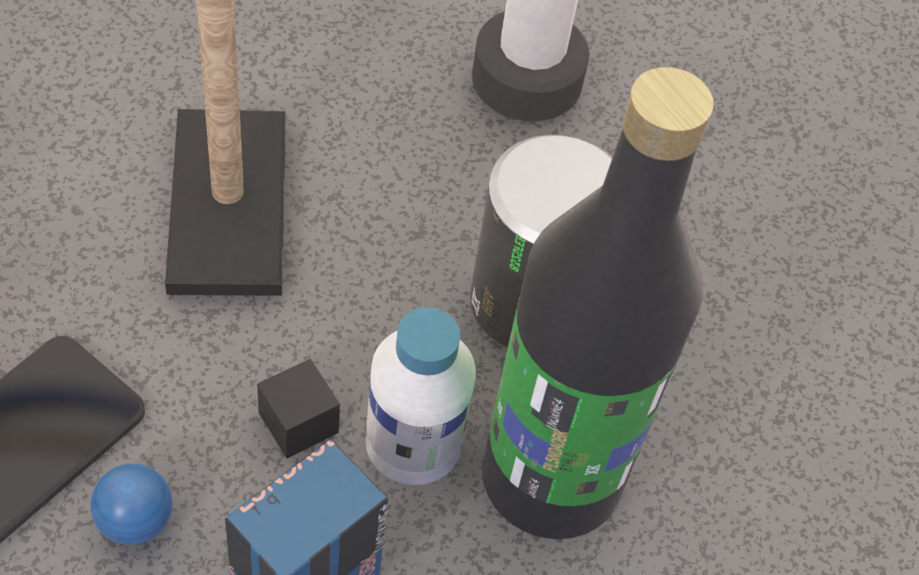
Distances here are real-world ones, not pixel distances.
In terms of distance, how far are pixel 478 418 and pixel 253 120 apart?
231 millimetres

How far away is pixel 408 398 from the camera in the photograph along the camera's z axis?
702 mm

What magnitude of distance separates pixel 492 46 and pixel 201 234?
0.216 m

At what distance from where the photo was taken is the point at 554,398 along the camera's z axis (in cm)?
64.6

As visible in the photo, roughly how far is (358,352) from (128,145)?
197 millimetres

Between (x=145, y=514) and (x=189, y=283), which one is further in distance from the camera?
(x=189, y=283)

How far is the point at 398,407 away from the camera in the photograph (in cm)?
70.5

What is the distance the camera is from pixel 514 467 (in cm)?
71.6

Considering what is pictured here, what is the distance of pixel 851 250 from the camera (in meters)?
0.879

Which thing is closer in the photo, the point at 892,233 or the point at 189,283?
the point at 189,283

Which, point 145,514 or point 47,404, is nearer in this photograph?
point 145,514

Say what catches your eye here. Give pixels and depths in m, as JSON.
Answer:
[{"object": "ball", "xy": [131, 504], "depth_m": 0.706}, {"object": "cube", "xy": [298, 407], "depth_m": 0.750}]

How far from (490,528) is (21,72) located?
16.04 inches

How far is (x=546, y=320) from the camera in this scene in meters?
0.610

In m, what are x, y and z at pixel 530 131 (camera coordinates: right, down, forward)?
(0.044, -0.096, 0.908)

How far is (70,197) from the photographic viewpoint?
0.849m

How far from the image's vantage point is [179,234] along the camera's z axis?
32.41 inches

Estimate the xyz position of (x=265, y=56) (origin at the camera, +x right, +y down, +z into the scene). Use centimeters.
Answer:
(-12.2, -14.6, 92.3)
